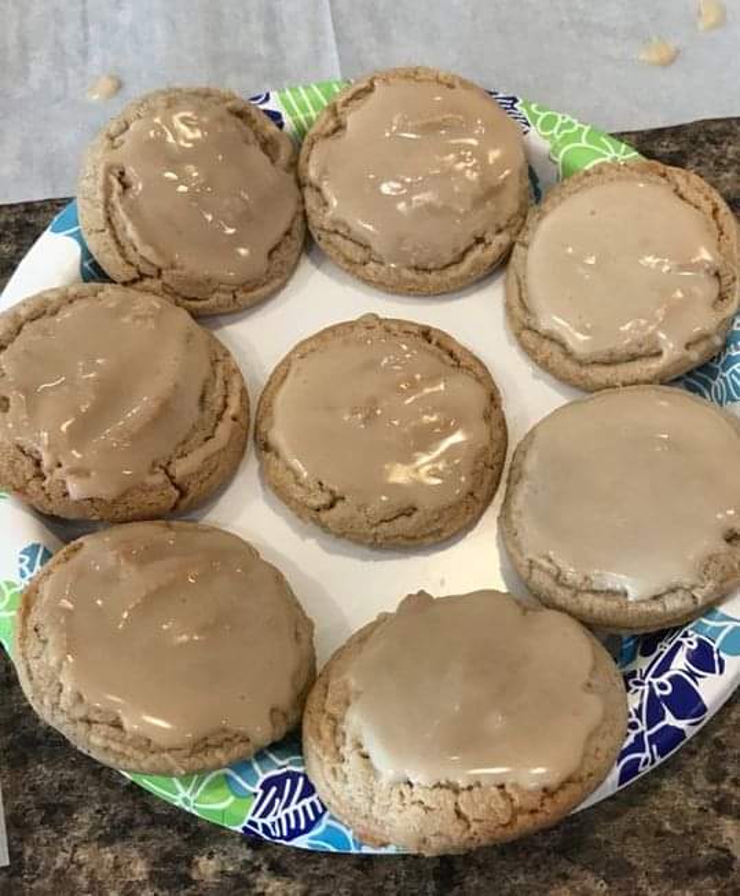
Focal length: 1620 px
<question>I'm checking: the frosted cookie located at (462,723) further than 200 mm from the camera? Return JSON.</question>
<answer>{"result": true}</answer>
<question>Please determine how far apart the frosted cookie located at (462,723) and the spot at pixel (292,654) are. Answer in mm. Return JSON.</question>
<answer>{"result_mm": 55}</answer>
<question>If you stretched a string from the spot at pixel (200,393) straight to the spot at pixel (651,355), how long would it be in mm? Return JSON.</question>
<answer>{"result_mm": 133}</answer>
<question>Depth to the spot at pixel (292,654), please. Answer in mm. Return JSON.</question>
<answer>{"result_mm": 442}</answer>
